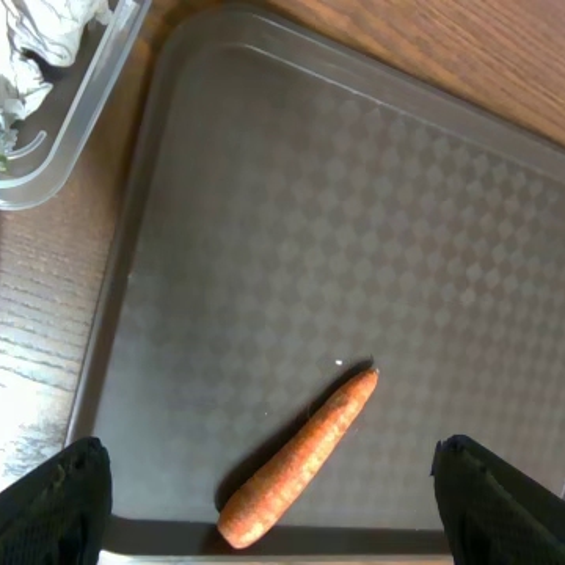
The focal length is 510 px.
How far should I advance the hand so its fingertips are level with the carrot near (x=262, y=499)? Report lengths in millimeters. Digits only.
133
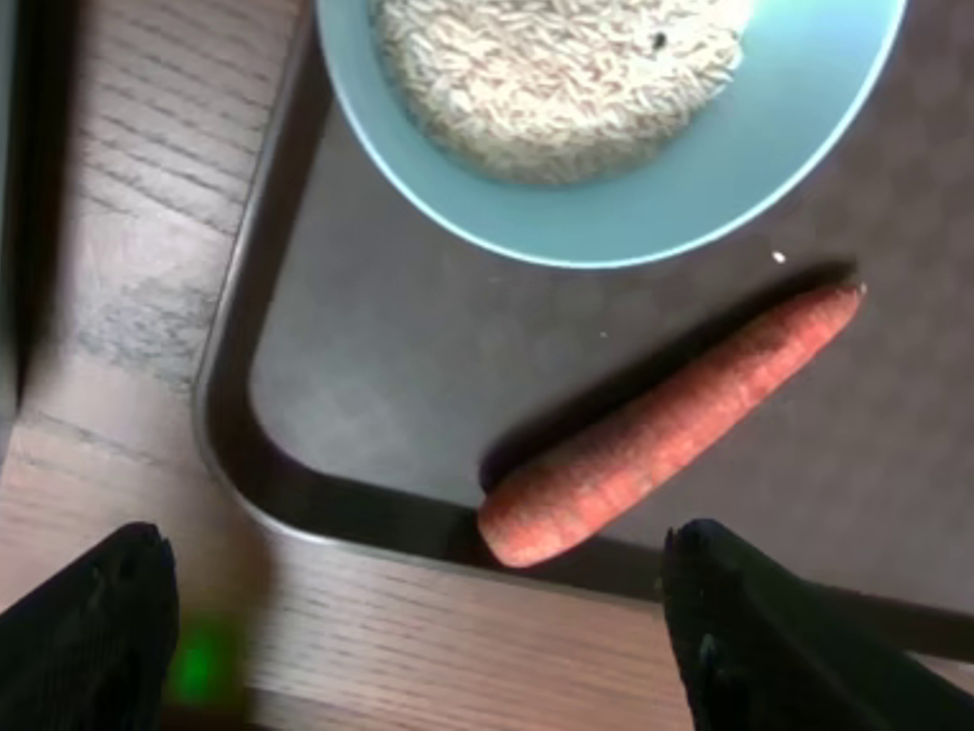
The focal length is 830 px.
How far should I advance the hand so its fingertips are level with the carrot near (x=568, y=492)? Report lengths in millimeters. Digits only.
118
